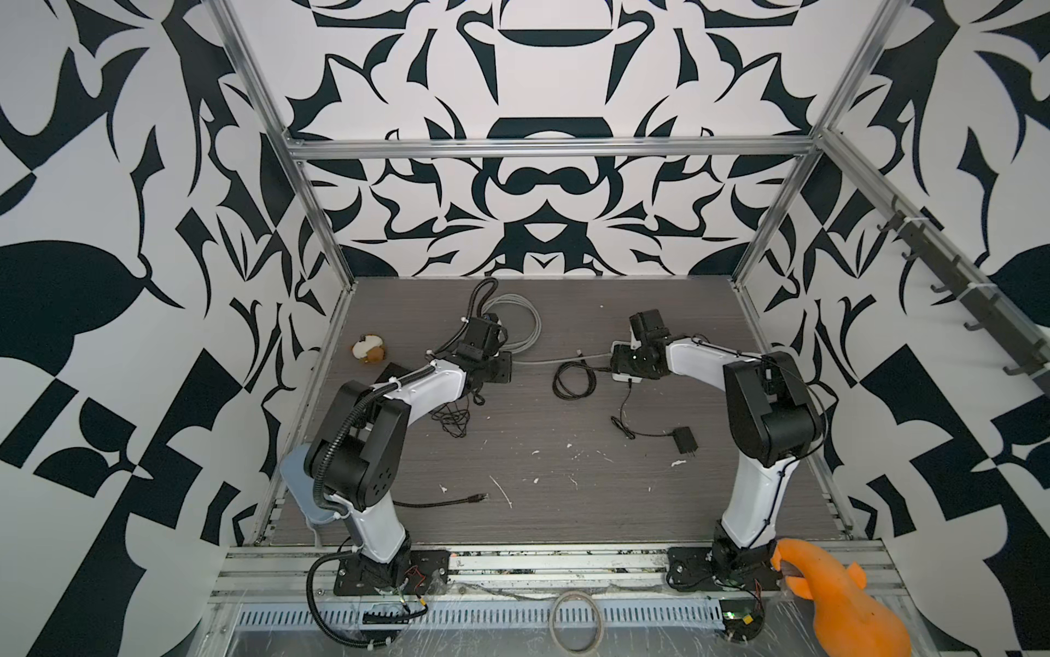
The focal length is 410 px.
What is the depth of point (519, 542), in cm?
78.4
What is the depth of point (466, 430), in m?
0.936
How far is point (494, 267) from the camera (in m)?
1.267
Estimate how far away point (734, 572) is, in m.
0.690
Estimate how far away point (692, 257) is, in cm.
124.3
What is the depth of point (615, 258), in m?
1.242
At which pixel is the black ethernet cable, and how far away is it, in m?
(478, 497), 0.834 m
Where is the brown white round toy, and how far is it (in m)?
(371, 349), 1.044 m
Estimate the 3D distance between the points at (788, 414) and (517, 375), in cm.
61.5
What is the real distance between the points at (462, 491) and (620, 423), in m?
0.373
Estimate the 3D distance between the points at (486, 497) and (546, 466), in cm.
14.3
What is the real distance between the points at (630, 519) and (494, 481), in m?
0.284
